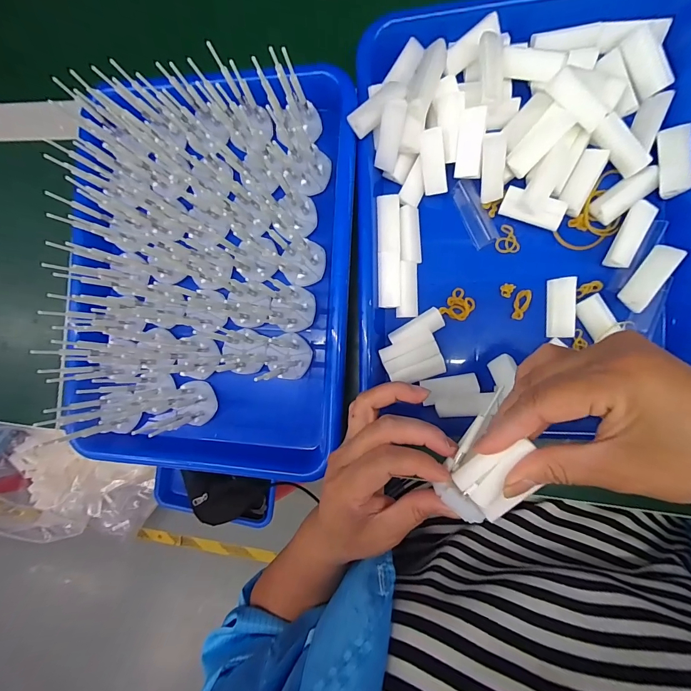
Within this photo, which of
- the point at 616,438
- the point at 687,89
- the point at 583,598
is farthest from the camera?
the point at 687,89

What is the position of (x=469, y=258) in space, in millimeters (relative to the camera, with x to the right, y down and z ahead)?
(104, -73, 295)

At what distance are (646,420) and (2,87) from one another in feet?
3.325

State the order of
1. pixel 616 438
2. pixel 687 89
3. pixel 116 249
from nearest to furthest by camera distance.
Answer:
pixel 616 438 → pixel 687 89 → pixel 116 249

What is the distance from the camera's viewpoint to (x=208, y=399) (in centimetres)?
30.8

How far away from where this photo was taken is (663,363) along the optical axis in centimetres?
14.8

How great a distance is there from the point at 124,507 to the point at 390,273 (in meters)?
1.097

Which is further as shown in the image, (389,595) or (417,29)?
(417,29)

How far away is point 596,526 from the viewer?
279 millimetres

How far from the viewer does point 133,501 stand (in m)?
0.994

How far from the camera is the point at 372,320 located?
28.5cm

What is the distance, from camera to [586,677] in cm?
17.6

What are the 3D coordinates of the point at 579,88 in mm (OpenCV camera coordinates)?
(164, -180, 248)

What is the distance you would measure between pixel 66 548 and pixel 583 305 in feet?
5.066

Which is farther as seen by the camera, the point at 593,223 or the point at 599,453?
the point at 593,223

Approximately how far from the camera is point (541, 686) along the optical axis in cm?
17.8

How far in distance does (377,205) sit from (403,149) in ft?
0.144

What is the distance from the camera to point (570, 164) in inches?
10.55

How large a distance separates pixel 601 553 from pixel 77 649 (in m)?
1.726

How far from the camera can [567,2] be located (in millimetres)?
268

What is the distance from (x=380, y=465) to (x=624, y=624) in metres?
0.163

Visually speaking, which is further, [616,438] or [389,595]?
[389,595]

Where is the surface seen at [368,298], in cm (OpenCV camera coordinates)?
(1.9, -3.8, 28.2)
